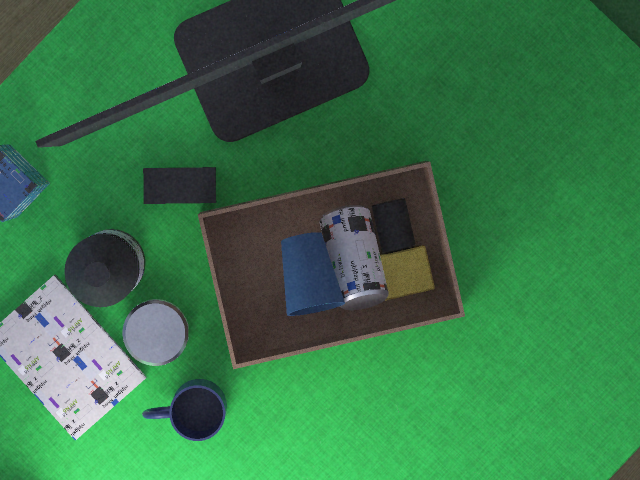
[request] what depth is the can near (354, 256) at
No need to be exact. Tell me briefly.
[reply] It's about 3.7 meters away.
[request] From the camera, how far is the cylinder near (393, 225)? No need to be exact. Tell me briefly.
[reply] Close to 3.8 meters.
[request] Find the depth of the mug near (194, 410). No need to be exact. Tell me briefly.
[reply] Estimated at 3.8 meters.
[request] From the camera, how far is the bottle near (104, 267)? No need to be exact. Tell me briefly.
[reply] I'd say 3.5 meters.
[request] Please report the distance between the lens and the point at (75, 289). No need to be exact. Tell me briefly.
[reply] It's roughly 3.6 meters from the lens.
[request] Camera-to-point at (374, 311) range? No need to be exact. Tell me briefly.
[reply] Its depth is about 3.8 meters.
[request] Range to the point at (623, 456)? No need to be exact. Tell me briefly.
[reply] Around 3.8 meters.
